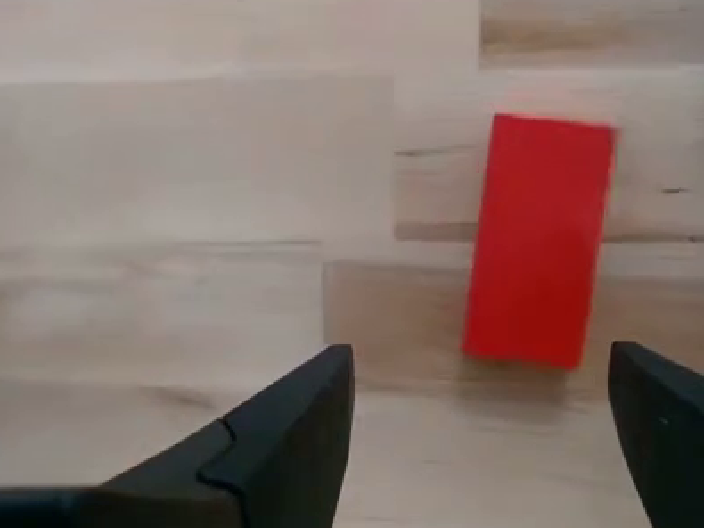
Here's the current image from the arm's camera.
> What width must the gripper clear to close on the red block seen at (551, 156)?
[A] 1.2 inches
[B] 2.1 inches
[A] 1.2 inches
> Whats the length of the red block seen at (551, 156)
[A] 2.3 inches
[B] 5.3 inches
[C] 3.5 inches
[A] 2.3 inches
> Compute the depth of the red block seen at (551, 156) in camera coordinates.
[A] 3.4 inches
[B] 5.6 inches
[B] 5.6 inches
